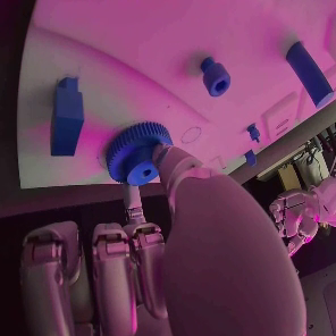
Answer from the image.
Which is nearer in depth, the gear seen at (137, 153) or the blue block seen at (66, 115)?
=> The blue block is closer to the camera.
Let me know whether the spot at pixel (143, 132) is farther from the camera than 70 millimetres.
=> Yes
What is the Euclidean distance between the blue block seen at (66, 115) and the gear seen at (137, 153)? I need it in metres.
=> About 0.075 metres.
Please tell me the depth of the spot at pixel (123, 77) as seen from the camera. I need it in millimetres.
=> 87 millimetres from the camera.
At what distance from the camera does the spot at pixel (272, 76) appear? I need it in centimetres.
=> Estimated at 12.3 centimetres.
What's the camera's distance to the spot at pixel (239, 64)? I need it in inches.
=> 4.0 inches or so.
